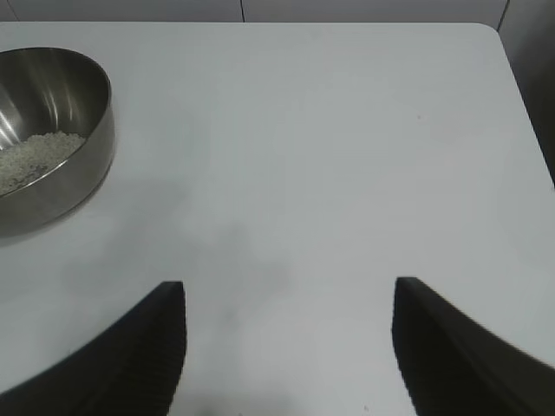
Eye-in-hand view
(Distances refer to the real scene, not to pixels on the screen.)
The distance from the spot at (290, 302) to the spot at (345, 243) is eight centimetres.
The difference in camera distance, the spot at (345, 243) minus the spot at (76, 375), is thirty-two centimetres.
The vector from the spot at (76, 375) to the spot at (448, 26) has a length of sixty-nine centimetres.
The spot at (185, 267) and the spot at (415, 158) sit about twenty-six centimetres from each other.
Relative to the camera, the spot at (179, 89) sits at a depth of fifty-five centimetres.
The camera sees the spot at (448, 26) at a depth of sixty-five centimetres.
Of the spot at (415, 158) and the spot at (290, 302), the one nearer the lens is the spot at (290, 302).
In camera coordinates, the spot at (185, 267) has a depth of thirty-eight centimetres.
